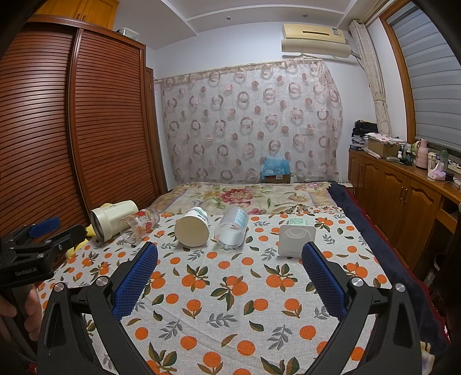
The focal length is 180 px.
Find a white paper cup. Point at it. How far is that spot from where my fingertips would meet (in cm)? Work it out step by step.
Where the fingertips would meet: pixel (230, 243), depth ~ 12.9 cm
White paper cup: pixel (191, 228), depth ~ 34.5 cm
Ahead = object depth - fingertip depth = 34.5 - 12.9 = 21.6 cm
Right of the fingertips ~ -7.8 cm
Down from the fingertips ~ 3.2 cm
Distance = sqrt(ahead**2 + right**2 + down**2) = sqrt(21.6**2 + (-7.8)**2 + 3.2**2) = 23.2 cm
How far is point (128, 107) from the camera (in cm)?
106.0
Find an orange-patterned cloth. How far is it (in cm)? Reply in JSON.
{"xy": [245, 310], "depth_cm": 20.2}
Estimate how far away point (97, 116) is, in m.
0.784
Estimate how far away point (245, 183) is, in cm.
231.7
